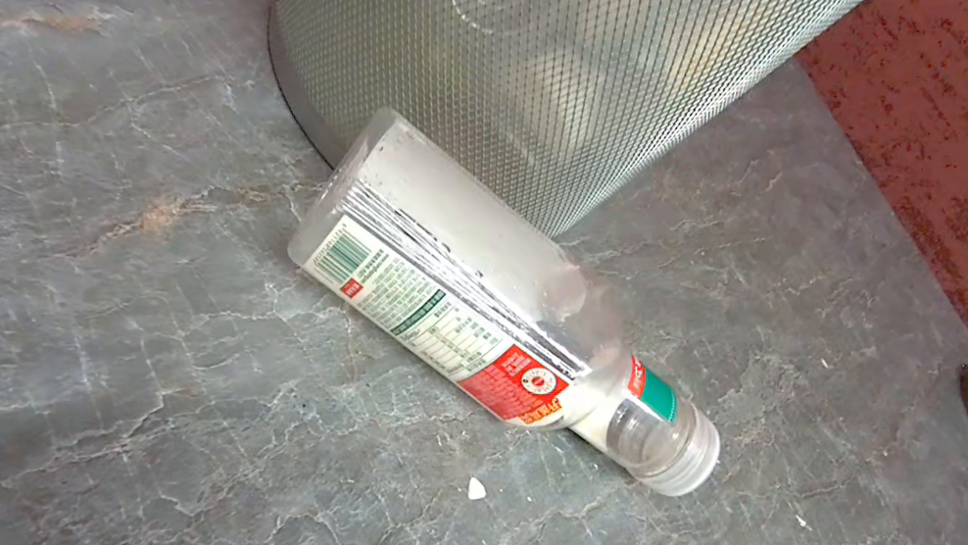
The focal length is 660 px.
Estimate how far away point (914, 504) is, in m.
0.433
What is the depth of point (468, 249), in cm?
25.3
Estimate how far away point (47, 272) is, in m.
0.238
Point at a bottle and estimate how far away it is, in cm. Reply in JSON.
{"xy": [405, 239], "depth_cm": 24.3}
